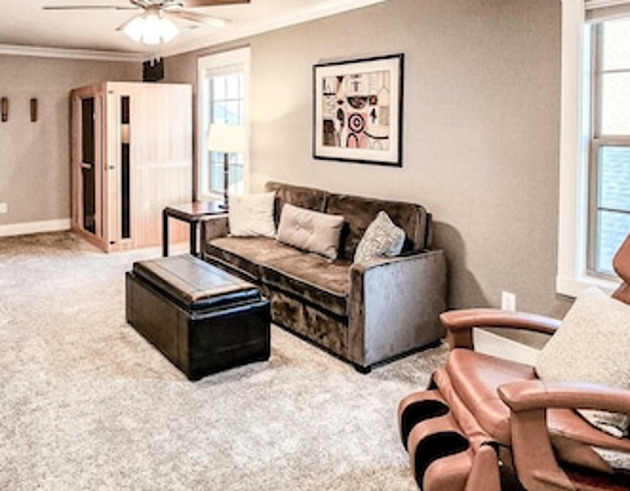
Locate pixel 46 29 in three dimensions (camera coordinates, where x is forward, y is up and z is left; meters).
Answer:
(5.30, 2.18, 2.69)

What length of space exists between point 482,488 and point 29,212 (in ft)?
21.1

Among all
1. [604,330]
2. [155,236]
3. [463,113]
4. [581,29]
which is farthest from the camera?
[155,236]

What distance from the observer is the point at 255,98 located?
5.62 m

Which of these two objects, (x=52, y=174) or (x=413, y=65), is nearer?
(x=413, y=65)

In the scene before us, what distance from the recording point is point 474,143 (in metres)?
3.86

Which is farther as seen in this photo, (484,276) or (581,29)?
(484,276)

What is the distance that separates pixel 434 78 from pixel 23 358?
3.22 m

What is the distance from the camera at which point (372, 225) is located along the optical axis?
399cm

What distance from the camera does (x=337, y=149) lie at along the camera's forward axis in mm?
4780

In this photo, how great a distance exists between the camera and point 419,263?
3.76 meters

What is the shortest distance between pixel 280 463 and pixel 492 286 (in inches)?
76.2

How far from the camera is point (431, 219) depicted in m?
4.12

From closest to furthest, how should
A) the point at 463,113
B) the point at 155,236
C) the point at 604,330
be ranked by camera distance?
the point at 604,330 → the point at 463,113 → the point at 155,236

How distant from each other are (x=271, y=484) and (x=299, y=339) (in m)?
1.60

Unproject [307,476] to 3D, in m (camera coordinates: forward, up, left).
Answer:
(2.46, -0.93, 0.05)

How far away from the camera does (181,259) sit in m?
3.91

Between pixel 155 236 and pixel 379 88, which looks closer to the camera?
pixel 379 88

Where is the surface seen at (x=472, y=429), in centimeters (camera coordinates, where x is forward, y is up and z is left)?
(219, -63, -53)

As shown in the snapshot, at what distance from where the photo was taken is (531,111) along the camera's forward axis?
3.55m

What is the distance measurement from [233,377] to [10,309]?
80.7 inches

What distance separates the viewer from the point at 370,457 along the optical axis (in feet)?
8.65

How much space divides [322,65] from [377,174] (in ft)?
3.52
